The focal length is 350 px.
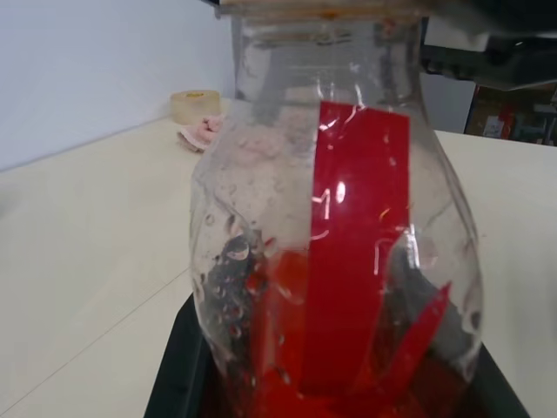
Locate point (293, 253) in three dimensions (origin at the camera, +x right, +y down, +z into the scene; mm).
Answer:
(3, 9, 74)

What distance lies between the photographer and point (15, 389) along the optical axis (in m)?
0.23

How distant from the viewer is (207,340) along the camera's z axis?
6.5 centimetres

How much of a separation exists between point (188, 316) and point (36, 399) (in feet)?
0.75

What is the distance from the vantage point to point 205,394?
6.0 centimetres

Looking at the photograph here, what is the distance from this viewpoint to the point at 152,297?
29.5 centimetres

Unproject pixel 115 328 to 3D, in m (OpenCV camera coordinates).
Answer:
(-0.127, 0.091, 0.266)

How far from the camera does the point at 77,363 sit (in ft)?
0.79

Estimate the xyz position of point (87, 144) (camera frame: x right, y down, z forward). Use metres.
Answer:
(-0.344, -0.121, 0.614)

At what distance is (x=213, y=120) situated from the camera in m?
0.59

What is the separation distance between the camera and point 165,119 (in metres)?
0.74

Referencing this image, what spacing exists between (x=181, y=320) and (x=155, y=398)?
0.01m

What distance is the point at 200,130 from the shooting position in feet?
1.89

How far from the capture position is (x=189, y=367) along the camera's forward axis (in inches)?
2.43
